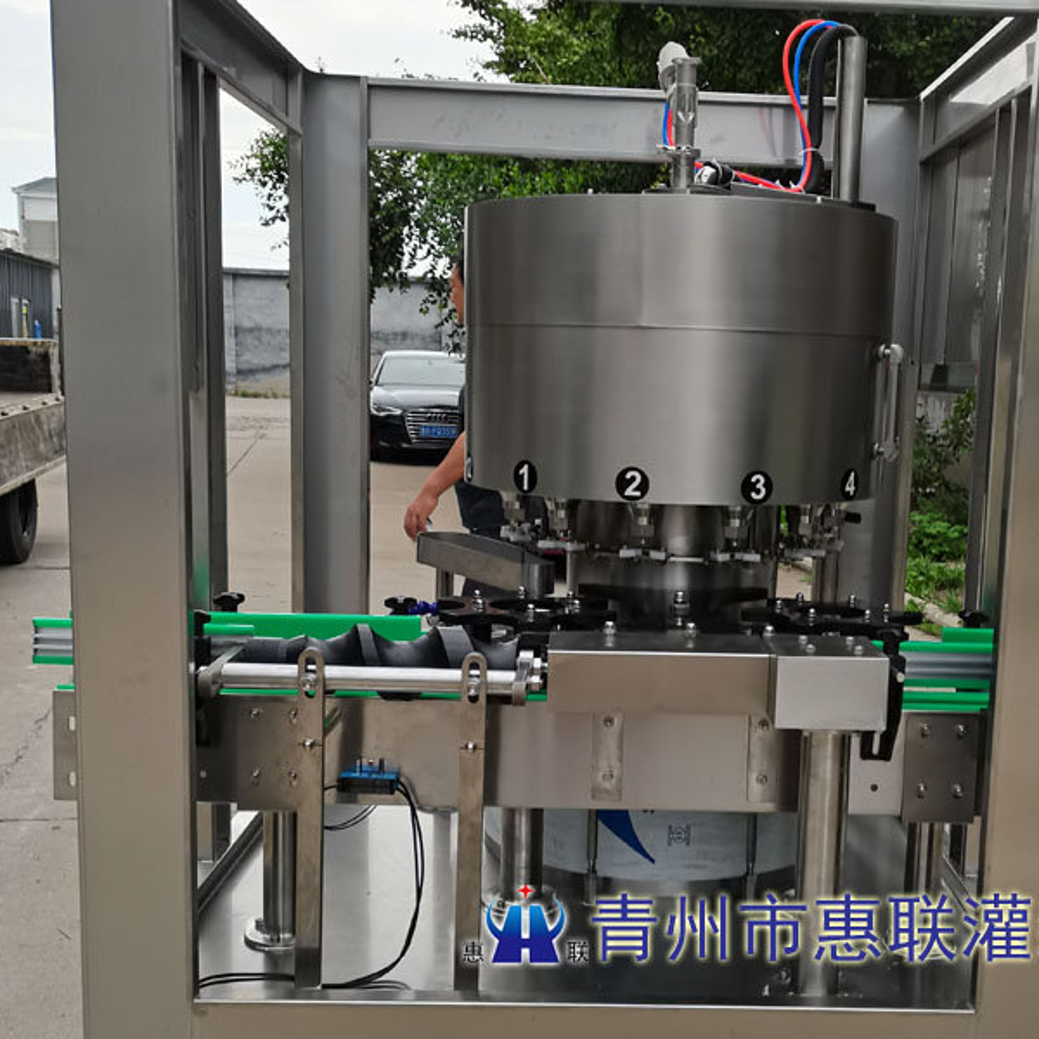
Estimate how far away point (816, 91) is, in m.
1.46
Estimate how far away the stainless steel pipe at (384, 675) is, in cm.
117.4
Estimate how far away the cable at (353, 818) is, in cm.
130.0
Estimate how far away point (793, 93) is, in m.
1.43
